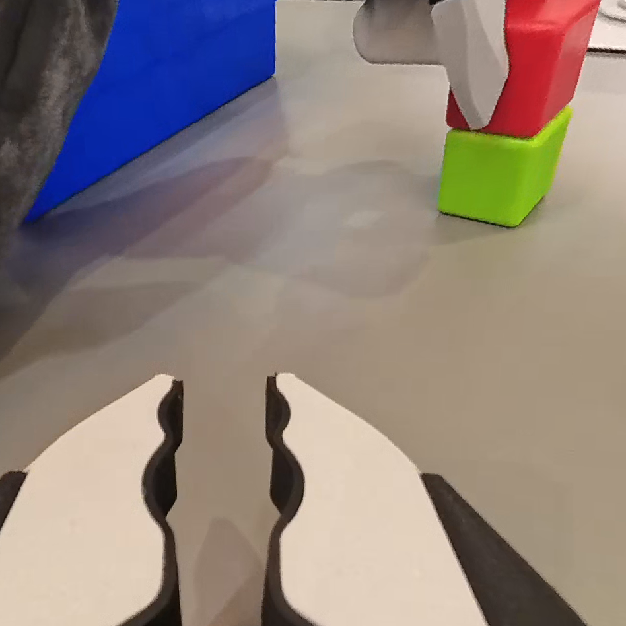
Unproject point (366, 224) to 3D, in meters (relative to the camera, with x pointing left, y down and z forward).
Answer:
(-0.025, -0.042, 0.310)

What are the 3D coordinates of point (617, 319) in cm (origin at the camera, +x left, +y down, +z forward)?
(-11.8, 0.8, 23.7)

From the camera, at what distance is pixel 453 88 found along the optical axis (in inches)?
10.03

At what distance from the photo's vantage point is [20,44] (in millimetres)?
210

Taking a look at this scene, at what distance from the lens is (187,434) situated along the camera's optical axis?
0.661 feet

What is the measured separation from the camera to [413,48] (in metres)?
0.259

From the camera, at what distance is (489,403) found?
0.679 ft

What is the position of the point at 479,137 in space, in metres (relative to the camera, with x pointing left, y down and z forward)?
(-0.071, -0.073, 0.277)

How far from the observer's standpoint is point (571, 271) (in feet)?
0.868

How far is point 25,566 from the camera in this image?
0.210 feet

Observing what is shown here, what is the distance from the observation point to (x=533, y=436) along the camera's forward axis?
19.4 cm

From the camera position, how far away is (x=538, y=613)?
0.227ft
